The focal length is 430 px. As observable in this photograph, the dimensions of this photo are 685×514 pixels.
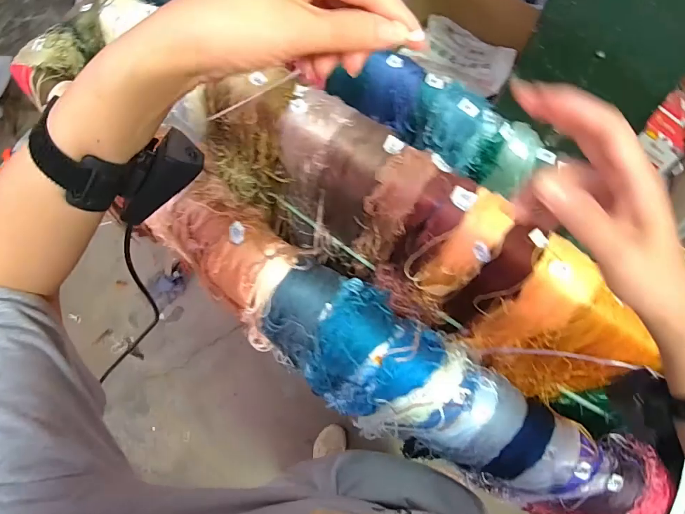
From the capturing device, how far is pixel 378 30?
197mm

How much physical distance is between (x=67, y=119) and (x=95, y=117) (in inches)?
0.76

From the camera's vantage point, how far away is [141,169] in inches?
9.64

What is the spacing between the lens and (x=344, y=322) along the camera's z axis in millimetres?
490

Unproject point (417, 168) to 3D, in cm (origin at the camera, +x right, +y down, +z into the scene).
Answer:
(9.0, -10.4, 50.5)

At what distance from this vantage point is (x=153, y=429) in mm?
1339

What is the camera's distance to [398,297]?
25.46 inches

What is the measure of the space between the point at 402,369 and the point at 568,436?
0.245 metres

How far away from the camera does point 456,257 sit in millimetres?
520

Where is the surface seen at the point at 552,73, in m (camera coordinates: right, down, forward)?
(0.578, -0.482, 0.998)

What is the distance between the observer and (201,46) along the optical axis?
6.60 inches

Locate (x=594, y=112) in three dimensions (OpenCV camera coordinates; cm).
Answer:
(13.3, -7.1, 18.9)

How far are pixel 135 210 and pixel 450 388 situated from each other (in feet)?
1.262

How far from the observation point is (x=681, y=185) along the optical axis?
4.628 feet

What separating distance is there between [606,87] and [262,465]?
1501 mm

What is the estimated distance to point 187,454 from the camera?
4.199 feet

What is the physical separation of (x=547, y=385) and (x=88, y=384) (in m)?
0.661
